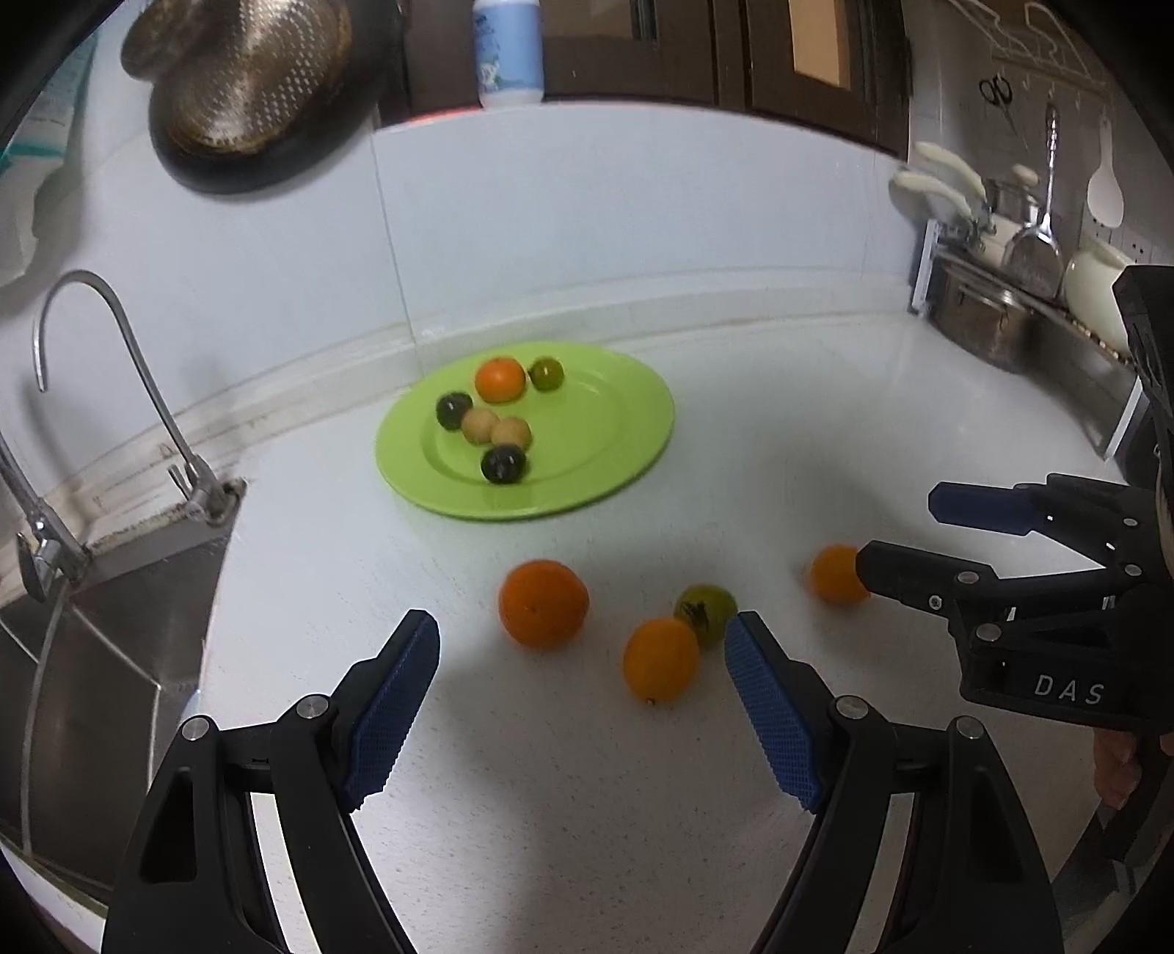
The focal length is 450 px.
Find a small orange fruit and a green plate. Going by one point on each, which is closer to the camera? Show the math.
Small orange fruit: pixel (833, 581), depth ≈ 19.5 cm
Green plate: pixel (605, 425), depth ≈ 32.1 cm
Compare the depths: 19.5 < 32.1
Answer: small orange fruit
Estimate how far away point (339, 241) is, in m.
0.300
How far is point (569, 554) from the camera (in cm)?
24.7
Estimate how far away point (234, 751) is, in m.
0.057
